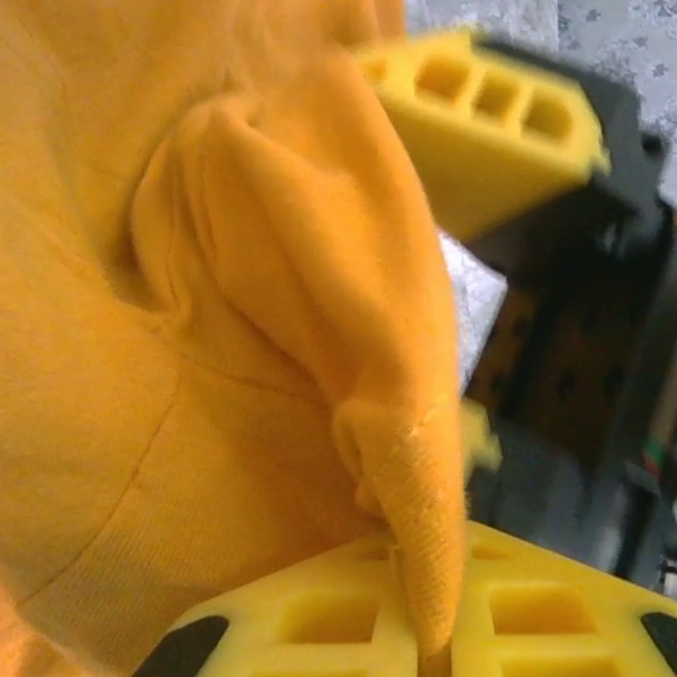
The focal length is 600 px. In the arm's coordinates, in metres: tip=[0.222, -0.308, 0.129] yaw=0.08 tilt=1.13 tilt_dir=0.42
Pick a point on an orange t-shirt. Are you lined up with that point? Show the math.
Orange t-shirt: at (191, 387)
Spot straight below the gripper: (166, 486)
Offset right in the image ≈ 0.009 m
Offset up in the image ≈ 0.017 m
Image right, in the arm's axes = (cos(yaw), sin(yaw)) = (cos(0.08), sin(0.08)) = (0.997, 0.080)
Image up, in the arm's axes = (-sin(yaw), cos(yaw)) = (-0.080, 0.997)
Move = offset right × image right + offset up × image up = 0.009 × (0.997, 0.080) + 0.017 × (-0.080, 0.997) = (0.008, 0.018) m
Target = tip + move = (0.222, -0.308) + (0.008, 0.018) = (0.230, -0.290) m
Distance to move = √(0.008² + 0.018²) = 0.01970 m
Lined up (within 0.02 m)? 0.01970 < 0.02, so yes
